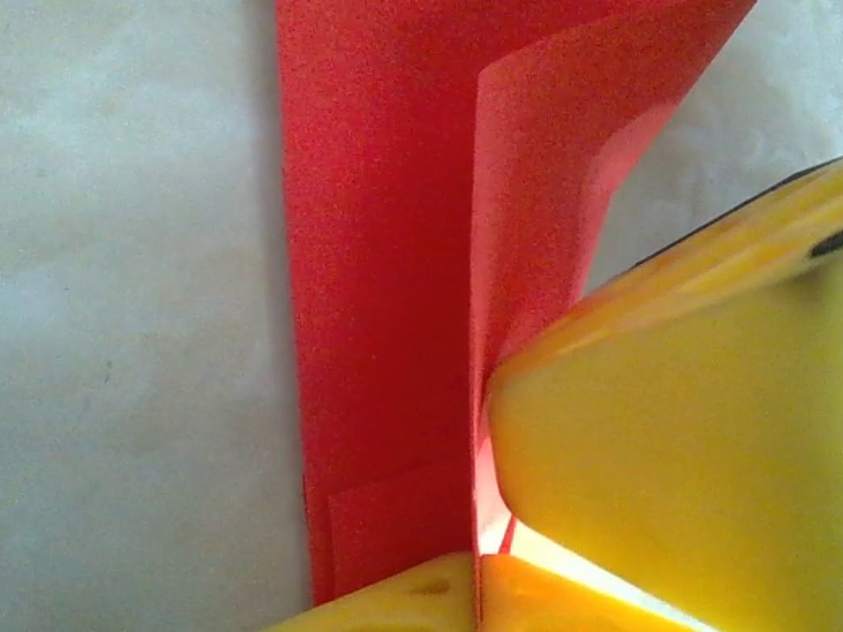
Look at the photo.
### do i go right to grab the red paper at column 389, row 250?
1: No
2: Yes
1

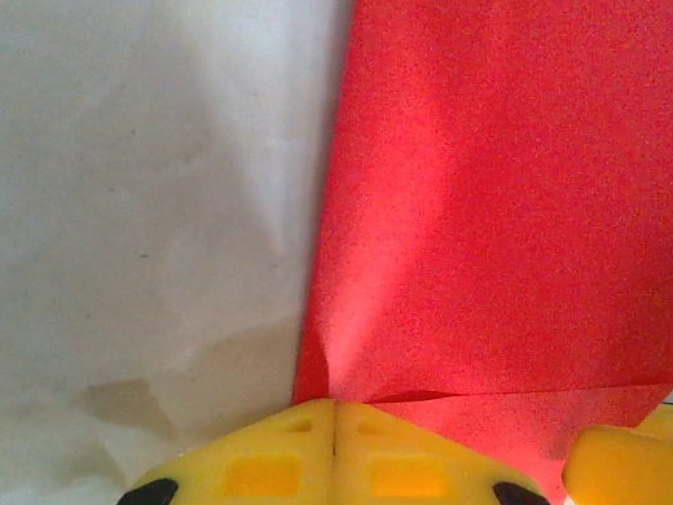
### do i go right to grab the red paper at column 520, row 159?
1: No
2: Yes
2

